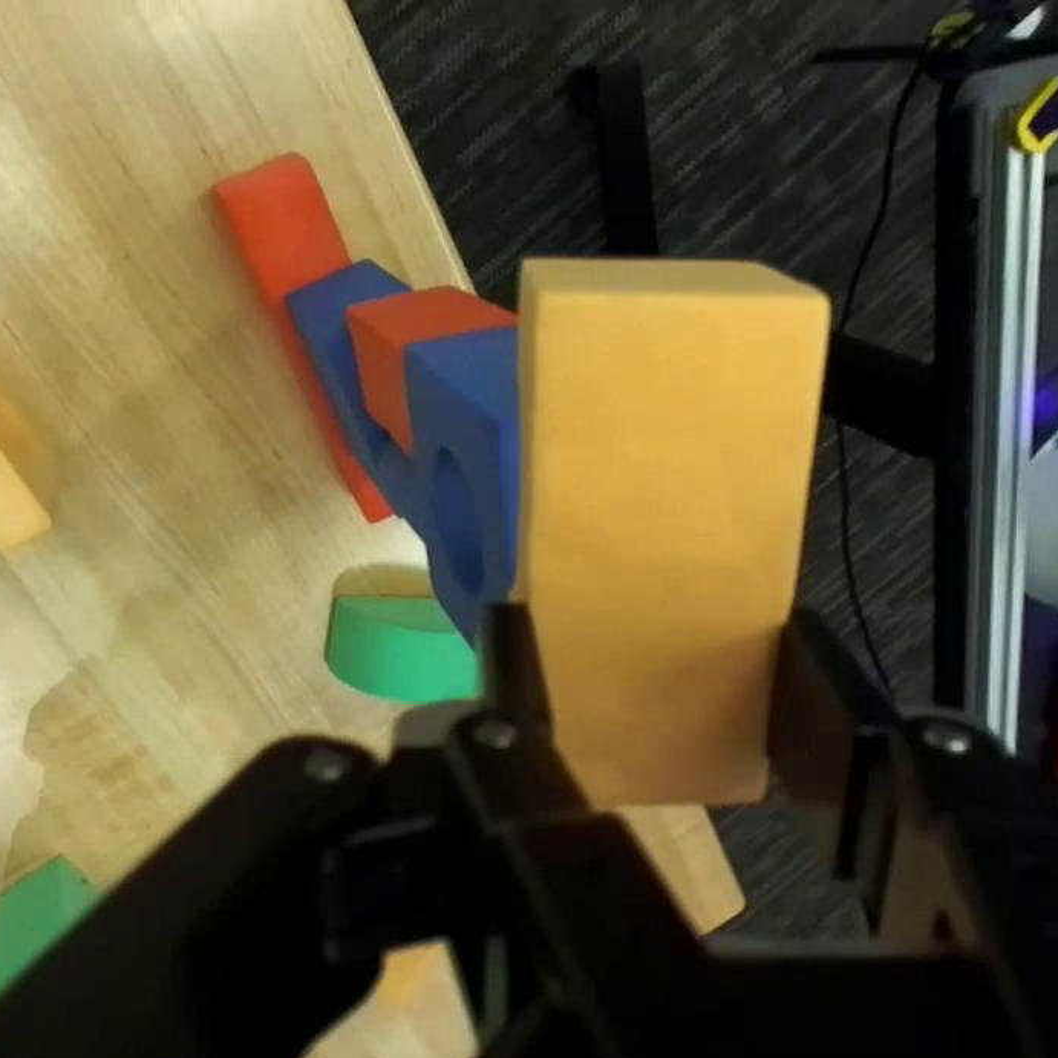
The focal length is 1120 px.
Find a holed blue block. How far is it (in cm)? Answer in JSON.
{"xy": [460, 369], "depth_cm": 27.0}
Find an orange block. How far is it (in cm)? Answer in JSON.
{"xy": [276, 212], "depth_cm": 42.8}
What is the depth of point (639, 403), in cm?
15.4
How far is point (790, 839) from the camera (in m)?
2.140
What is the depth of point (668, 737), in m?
0.172
